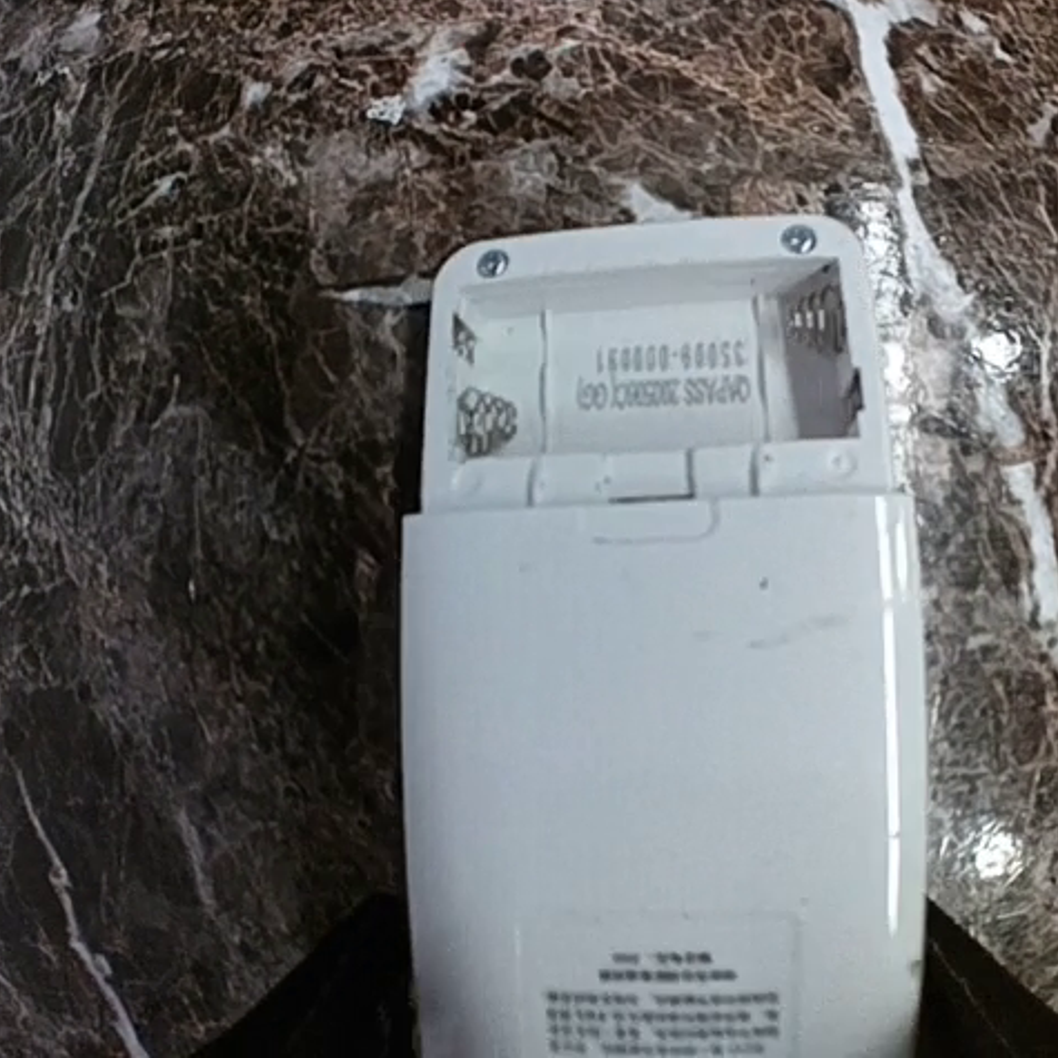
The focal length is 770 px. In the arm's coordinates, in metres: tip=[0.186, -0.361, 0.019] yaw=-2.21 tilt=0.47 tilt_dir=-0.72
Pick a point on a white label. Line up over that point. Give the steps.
White label: at (651, 985)
Spot straight below the gripper: (643, 931)
Gap right in the picture ≈ 0.001 m
Gap up in the picture ≈ 0.000 m
Picture right, in the arm's axes = (cos(yaw), sin(yaw)) = (cos(-2.21), sin(-2.21)) = (-0.597, -0.803)
Picture up, in the arm's axes = (-sin(yaw), cos(yaw)) = (0.803, -0.597)
Move = gap right * picture right + gap up * picture up = 0.001 * (-0.597, -0.803) + 0.000 * (0.803, -0.597) = (-0.001, -0.001) m
Target = tip + move = (0.186, -0.361) + (-0.001, -0.001) = (0.185, -0.362) m
Distance to move = sqrt((-0.001)^2 + (-0.001)^2) = 0.001 m
Lined up already (within 0.02 m)? 0.001 < 0.02, so yes
